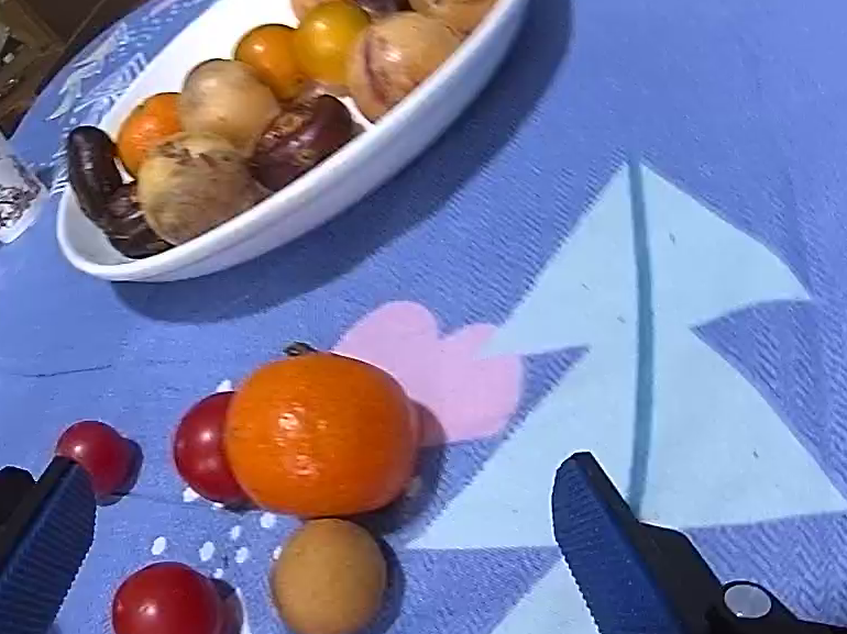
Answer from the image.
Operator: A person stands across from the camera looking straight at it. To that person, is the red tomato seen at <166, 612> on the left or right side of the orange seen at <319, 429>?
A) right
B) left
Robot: A
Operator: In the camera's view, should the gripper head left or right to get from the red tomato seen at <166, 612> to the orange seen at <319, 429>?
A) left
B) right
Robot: B
